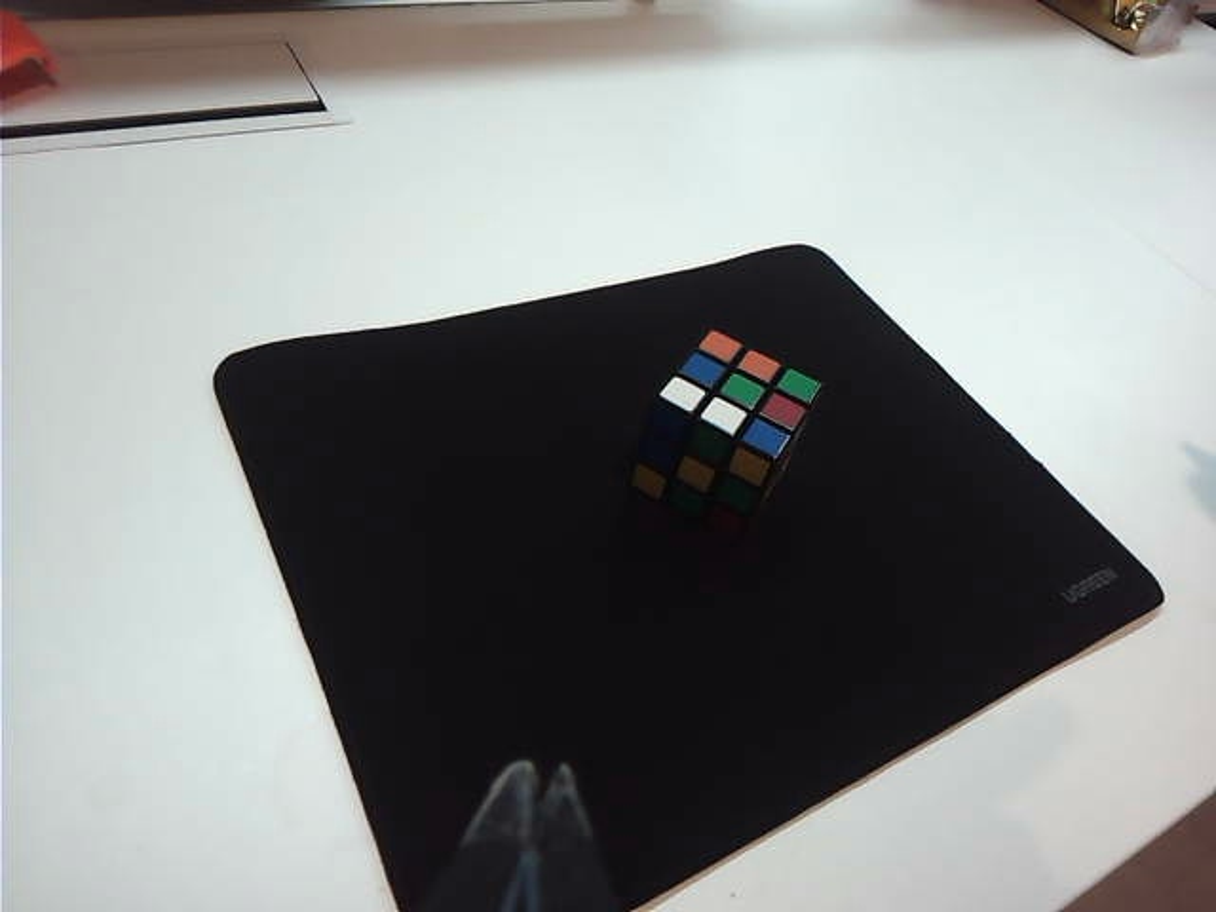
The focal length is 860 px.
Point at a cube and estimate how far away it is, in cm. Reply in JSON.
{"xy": [728, 417], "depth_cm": 35.0}
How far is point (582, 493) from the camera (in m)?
0.385
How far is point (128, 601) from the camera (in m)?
0.316
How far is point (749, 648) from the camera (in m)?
0.348
